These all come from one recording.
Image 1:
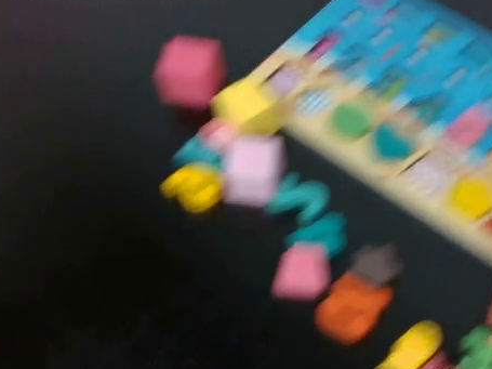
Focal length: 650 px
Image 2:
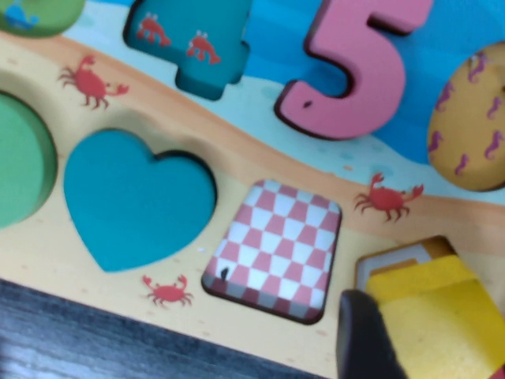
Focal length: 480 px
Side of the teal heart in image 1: right.
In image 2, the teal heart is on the left.
